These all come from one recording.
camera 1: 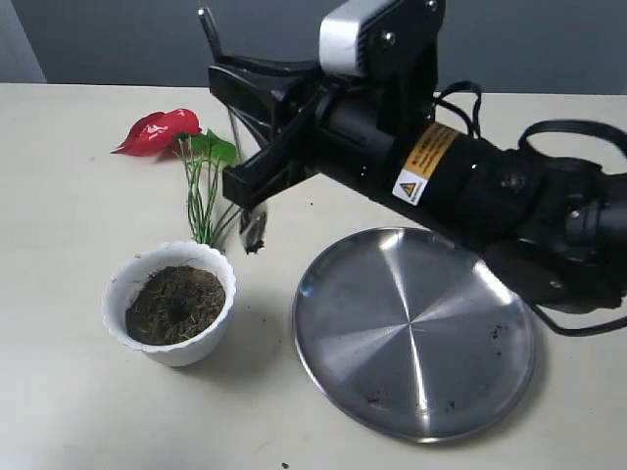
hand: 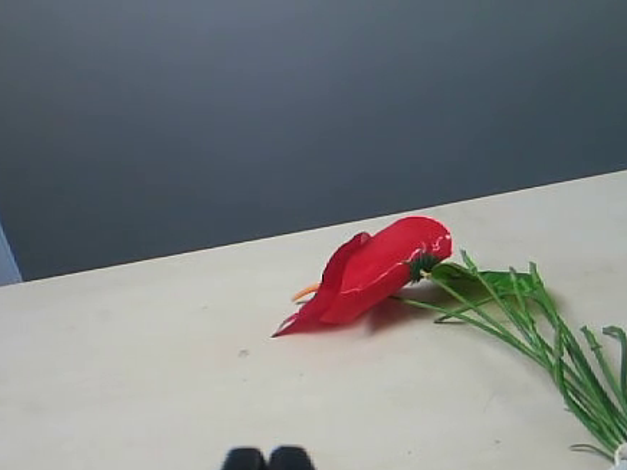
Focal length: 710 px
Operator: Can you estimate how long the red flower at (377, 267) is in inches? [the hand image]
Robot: 6.2
